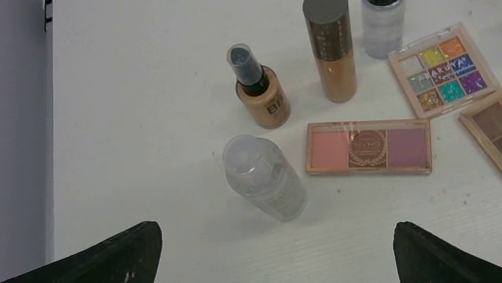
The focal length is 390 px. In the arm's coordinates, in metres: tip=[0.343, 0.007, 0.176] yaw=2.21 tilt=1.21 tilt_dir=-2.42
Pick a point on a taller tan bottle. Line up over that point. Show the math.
Taller tan bottle: at (324, 7)
Going straight down, the gripper lands at: (332, 274)
Offset right in the image ≈ 0.015 m, ignoring height (the point only appears left of the landing spot because of the viewpoint)
Offset up in the image ≈ 0.156 m
Image right, in the arm's axes = (cos(yaw), sin(yaw)) = (cos(2.21), sin(2.21)) = (-0.597, 0.803)
Image up, in the arm's axes = (-sin(yaw), cos(yaw)) = (-0.803, -0.597)
Move = offset right × image right + offset up × image up = 0.015 × (-0.597, 0.803) + 0.156 × (-0.803, -0.597) = (-0.134, -0.081) m
Target = tip + move = (0.343, 0.007) + (-0.134, -0.081) = (0.209, -0.074) m
Length of the move = √((-0.134)² + (-0.081)²) = 0.157 m
Already lined up (within 0.02 m)? 0.157 ≥ 0.02, so no
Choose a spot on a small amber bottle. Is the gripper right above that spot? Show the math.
Small amber bottle: at (258, 89)
Going straight down, the gripper lands at: (332, 274)
Offset right in the image ≈ -0.046 m
Offset up in the image ≈ 0.139 m
Image right, in the arm's axes = (cos(yaw), sin(yaw)) = (cos(2.21), sin(2.21)) = (-0.597, 0.803)
Image up, in the arm's axes = (-sin(yaw), cos(yaw)) = (-0.803, -0.597)
Move = offset right × image right + offset up × image up = -0.046 × (-0.597, 0.803) + 0.139 × (-0.803, -0.597) = (-0.084, -0.120) m
Target = tip + move = (0.343, 0.007) + (-0.084, -0.120) = (0.259, -0.113) m
Length of the move = √((-0.084)² + (-0.120)²) = 0.146 m
Lined up (within 0.02 m)? 0.146 ≥ 0.02, so no
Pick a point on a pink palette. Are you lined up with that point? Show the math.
Pink palette: at (378, 146)
Going straight down, the gripper lands at: (332, 274)
Offset right in the image ≈ 0.043 m
Offset up in the image ≈ 0.104 m
Image right, in the arm's axes = (cos(yaw), sin(yaw)) = (cos(2.21), sin(2.21)) = (-0.597, 0.803)
Image up, in the arm's axes = (-sin(yaw), cos(yaw)) = (-0.803, -0.597)
Move = offset right × image right + offset up × image up = 0.043 × (-0.597, 0.803) + 0.104 × (-0.803, -0.597) = (-0.109, -0.028) m
Target = tip + move = (0.343, 0.007) + (-0.109, -0.028) = (0.234, -0.021) m
Length of the move = √((-0.109)² + (-0.028)²) = 0.113 m
Lined up (within 0.02 m)? 0.113 ≥ 0.02, so no
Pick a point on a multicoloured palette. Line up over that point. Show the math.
Multicoloured palette: at (442, 71)
Going straight down, the gripper lands at: (332, 274)
Offset right in the image ≈ 0.102 m
Offset up in the image ≈ 0.168 m
Image right, in the arm's axes = (cos(yaw), sin(yaw)) = (cos(2.21), sin(2.21)) = (-0.597, 0.803)
Image up, in the arm's axes = (-sin(yaw), cos(yaw)) = (-0.803, -0.597)
Move = offset right × image right + offset up × image up = 0.102 × (-0.597, 0.803) + 0.168 × (-0.803, -0.597) = (-0.196, -0.018) m
Target = tip + move = (0.343, 0.007) + (-0.196, -0.018) = (0.147, -0.011) m
Length of the move = √((-0.196)² + (-0.018)²) = 0.197 m
Already lined up (within 0.02 m)? 0.197 ≥ 0.02, so no
